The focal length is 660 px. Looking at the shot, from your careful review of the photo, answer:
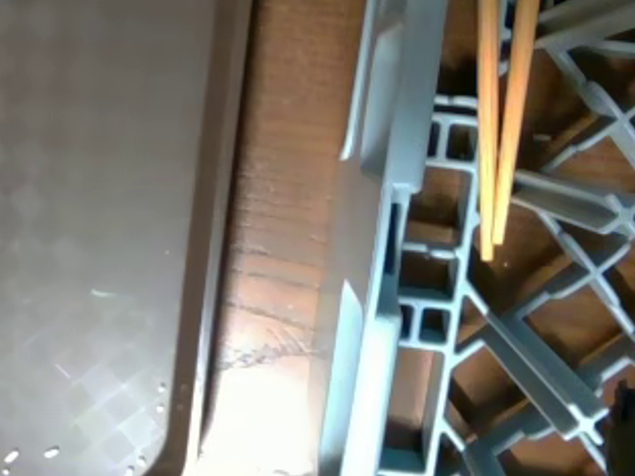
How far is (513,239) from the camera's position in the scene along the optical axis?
256mm

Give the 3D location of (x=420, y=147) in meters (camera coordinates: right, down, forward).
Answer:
(0.023, -0.021, 0.152)

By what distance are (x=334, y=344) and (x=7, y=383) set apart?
0.146 meters

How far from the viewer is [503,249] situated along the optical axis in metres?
0.257

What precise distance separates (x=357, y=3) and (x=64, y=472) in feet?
0.725

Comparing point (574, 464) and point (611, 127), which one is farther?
point (574, 464)

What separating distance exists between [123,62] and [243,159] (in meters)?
0.058

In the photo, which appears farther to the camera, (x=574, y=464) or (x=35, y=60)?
(x=574, y=464)

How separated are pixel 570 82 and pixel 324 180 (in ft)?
0.312

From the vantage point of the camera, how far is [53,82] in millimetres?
243

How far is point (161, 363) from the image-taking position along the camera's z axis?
10.32 inches

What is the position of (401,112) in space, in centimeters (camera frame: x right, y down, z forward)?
(1.9, -2.9, 15.1)

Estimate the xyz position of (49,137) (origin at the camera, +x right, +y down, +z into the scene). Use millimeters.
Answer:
(-103, -39, 246)

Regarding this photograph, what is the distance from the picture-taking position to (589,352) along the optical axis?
26.5 cm

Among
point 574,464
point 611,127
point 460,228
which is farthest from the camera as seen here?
point 574,464

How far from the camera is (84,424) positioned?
0.266 m

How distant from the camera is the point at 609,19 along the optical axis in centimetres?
17.5

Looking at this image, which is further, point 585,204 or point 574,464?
point 574,464

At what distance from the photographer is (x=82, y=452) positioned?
26.8 centimetres

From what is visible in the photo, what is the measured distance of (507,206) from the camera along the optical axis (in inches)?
9.07

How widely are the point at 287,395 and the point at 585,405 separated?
0.126 m

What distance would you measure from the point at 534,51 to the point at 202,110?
0.409 feet

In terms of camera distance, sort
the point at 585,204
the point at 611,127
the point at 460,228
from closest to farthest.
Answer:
the point at 585,204 < the point at 611,127 < the point at 460,228
